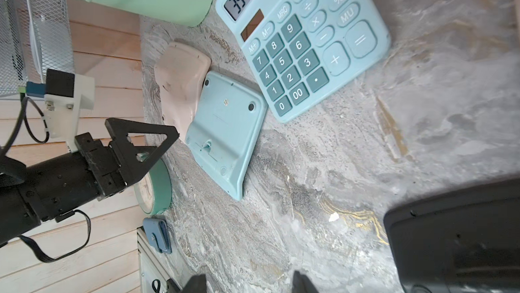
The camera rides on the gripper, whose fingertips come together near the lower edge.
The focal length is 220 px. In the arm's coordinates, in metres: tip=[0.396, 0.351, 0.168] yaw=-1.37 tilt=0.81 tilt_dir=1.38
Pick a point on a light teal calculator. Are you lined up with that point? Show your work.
Light teal calculator: at (298, 10)
Where the gripper would land if lowered straight down: (371, 195)
Offset right in the image ~ -0.066 m
Offset up in the image ~ 0.152 m
Image right, in the arm's axes = (cos(yaw), sin(yaw)) = (cos(-1.37), sin(-1.37)) = (0.199, -0.980)
Image up, in the arm's axes = (-sin(yaw), cos(yaw)) = (0.980, 0.199)
Move = offset right * image right + offset up * image up = -0.066 * (0.199, -0.980) + 0.152 * (0.980, 0.199) = (0.136, 0.095) m
Target = tip + move = (0.396, 0.351) + (0.136, 0.095) = (0.532, 0.446) m
Distance to move = sqrt(0.136**2 + 0.095**2) = 0.166 m
Lined up (within 0.02 m)? 0.166 >= 0.02, so no
